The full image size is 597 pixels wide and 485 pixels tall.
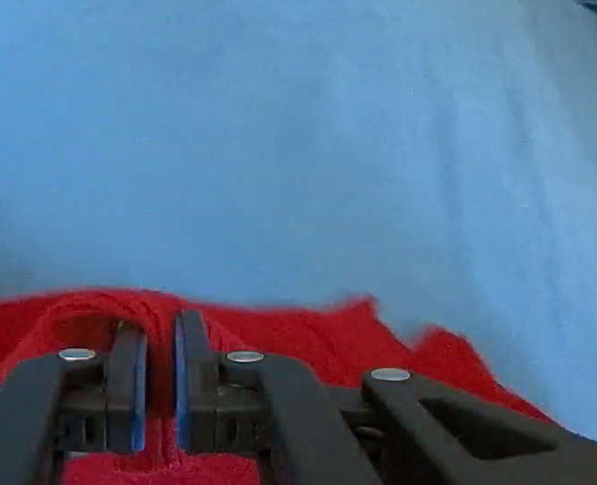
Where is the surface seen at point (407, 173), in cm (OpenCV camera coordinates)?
(7.5, -4.6, 44.8)

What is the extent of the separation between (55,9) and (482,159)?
0.340 m

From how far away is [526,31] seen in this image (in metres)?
0.726

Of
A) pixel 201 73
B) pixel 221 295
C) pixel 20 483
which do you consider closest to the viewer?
pixel 20 483

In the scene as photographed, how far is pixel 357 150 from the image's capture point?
0.429 m

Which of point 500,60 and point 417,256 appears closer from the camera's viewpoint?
point 417,256

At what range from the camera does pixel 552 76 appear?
2.281 feet

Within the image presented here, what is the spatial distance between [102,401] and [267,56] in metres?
0.362

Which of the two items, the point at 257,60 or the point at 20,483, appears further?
the point at 257,60

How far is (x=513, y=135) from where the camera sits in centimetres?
56.8

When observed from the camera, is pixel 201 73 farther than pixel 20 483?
Yes

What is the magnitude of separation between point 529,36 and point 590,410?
1.523 feet

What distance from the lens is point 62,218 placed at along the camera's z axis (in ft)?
0.920

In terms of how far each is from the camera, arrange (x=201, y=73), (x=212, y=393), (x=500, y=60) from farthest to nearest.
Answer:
(x=500, y=60) → (x=201, y=73) → (x=212, y=393)

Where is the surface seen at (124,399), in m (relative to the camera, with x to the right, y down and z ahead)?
(-0.027, 0.025, 0.100)

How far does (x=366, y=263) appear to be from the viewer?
37.8cm

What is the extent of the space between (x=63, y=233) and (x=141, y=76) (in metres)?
0.118

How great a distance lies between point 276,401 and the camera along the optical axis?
94 millimetres

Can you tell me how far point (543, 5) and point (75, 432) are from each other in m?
0.890

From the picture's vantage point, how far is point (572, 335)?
1.521ft

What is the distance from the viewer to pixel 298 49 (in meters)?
0.453

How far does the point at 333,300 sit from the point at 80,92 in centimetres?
17.1

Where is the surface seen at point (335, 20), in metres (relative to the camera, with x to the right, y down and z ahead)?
(0.033, -0.173, 0.503)
